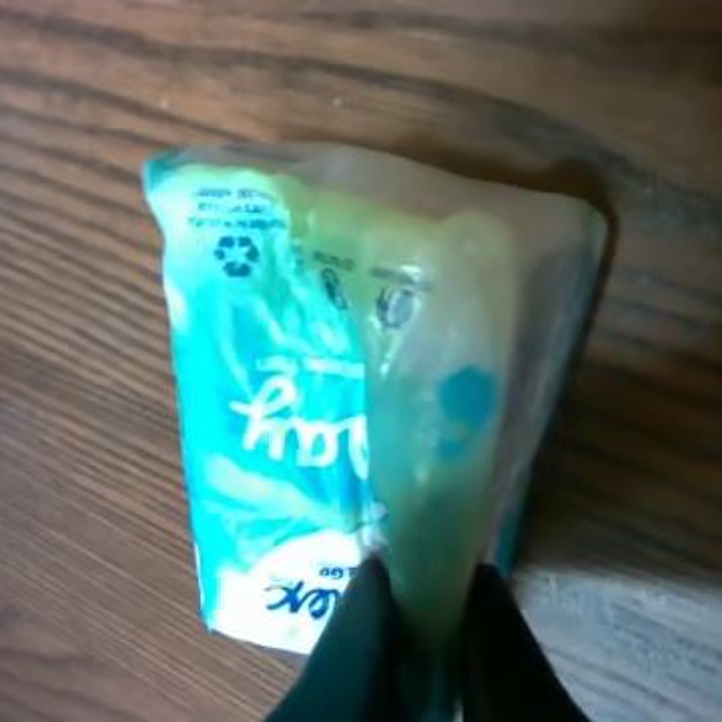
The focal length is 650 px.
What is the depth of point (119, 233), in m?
0.118
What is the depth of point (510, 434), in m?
0.083
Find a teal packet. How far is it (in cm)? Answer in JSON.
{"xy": [345, 382], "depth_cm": 8.0}
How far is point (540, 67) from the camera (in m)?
0.078
